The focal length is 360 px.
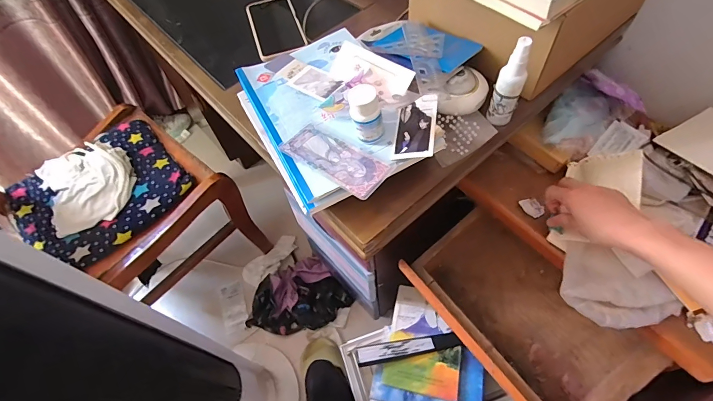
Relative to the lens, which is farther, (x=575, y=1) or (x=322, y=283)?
(x=322, y=283)

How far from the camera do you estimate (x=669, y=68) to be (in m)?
0.620

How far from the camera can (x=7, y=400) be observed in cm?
38.8

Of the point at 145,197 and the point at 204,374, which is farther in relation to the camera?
the point at 145,197

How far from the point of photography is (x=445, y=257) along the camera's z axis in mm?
730

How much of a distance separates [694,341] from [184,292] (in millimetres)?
1247

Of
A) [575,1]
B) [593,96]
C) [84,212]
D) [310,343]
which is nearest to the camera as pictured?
[575,1]

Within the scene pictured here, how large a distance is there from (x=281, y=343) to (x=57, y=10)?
4.221ft

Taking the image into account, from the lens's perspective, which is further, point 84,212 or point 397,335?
point 84,212

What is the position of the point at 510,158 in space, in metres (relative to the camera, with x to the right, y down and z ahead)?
(0.269, -0.073, 0.638)

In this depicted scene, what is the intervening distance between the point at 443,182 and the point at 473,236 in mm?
298

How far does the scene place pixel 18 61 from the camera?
1200 millimetres

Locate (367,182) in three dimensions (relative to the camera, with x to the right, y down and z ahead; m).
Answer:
(0.012, -0.020, 0.396)

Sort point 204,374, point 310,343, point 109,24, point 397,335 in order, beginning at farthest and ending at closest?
point 109,24
point 310,343
point 397,335
point 204,374

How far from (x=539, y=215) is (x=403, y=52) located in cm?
32.7

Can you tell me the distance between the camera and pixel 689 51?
588 millimetres

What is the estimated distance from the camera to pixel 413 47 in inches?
19.58

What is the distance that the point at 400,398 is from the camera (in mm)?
720

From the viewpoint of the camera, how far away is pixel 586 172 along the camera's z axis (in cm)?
56.1

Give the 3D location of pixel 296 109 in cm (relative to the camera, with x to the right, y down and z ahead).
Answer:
(-7.9, -11.9, 47.4)

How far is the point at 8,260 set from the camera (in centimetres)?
33.8

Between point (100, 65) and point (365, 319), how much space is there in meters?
1.338

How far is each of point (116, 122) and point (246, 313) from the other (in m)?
0.693
